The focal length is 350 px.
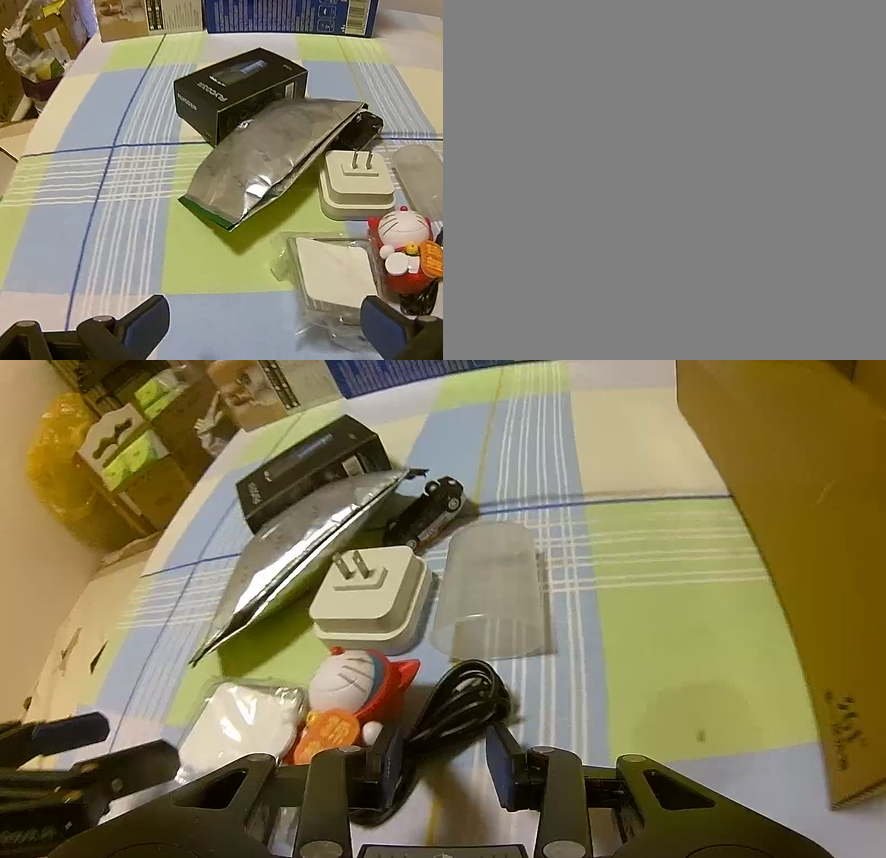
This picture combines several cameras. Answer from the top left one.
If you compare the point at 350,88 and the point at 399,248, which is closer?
the point at 399,248

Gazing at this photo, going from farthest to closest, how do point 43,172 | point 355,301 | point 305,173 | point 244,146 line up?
point 43,172 → point 305,173 → point 244,146 → point 355,301

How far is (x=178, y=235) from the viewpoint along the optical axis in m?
0.284

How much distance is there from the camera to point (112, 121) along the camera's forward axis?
40.3 centimetres

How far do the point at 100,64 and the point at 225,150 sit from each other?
32.6 centimetres

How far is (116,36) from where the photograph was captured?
0.565 meters

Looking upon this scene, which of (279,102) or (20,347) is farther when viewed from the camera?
(279,102)

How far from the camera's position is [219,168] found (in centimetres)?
29.3

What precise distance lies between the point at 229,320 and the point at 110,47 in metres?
0.500

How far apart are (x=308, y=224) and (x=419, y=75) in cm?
34.4

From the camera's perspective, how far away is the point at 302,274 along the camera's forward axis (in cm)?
19.9

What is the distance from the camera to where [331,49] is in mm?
506

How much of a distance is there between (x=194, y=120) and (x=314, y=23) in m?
0.311

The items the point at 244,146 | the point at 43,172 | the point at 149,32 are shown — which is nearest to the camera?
the point at 244,146

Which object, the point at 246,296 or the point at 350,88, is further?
the point at 350,88

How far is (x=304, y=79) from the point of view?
0.380 m

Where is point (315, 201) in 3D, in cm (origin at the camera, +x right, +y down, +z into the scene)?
(8.2, 1.8, 29.8)

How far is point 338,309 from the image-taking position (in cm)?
18.4

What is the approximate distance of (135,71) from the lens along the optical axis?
1.590 ft

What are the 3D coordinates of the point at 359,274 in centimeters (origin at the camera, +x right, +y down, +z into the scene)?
(8.6, 5.9, 20.4)

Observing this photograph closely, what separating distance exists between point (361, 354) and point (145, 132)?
30.4 centimetres

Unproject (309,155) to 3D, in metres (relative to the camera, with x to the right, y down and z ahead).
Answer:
(0.073, -0.021, 0.286)

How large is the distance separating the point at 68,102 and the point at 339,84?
36.2 cm
